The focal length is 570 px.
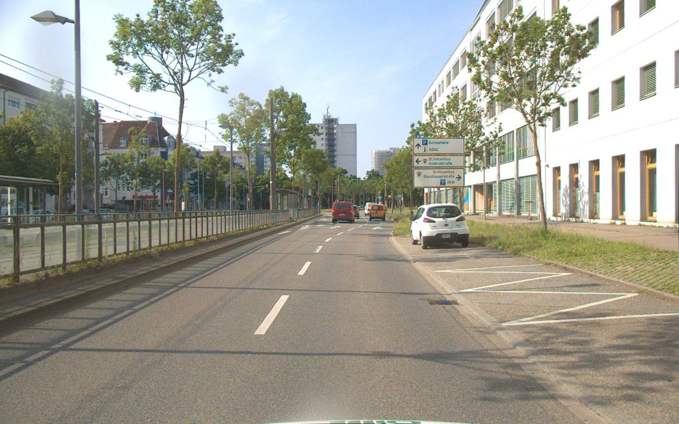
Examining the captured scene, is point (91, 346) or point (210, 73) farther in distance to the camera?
point (210, 73)

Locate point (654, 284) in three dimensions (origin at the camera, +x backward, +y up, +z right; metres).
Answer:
(-9.42, -1.20, 5.11)

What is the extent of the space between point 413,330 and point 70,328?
169 inches

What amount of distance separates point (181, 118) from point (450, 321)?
42.6 feet

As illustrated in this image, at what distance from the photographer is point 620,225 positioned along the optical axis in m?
24.6

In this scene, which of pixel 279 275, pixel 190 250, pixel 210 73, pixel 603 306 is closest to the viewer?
pixel 603 306

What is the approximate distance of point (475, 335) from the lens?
7.02 m

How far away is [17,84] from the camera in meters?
76.5

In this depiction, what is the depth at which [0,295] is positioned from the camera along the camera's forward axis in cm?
772

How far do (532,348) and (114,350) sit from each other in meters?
4.52

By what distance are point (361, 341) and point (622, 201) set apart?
25.1m

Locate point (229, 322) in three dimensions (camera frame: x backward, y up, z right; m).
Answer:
(-7.60, -1.44, -1.54)

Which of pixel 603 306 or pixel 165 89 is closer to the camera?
pixel 603 306

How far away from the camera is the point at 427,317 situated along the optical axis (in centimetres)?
820

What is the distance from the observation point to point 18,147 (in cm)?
6362

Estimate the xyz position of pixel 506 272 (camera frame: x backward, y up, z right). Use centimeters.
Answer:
(-1271, -135, 359)

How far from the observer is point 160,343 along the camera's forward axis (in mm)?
6383

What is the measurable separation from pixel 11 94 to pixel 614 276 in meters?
74.7

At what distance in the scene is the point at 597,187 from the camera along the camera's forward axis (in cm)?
3060

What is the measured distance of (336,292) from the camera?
10.3 m

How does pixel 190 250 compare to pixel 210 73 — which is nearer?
pixel 190 250

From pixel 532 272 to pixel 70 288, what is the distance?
904cm

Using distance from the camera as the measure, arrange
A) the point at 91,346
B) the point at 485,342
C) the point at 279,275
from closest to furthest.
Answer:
the point at 91,346, the point at 485,342, the point at 279,275
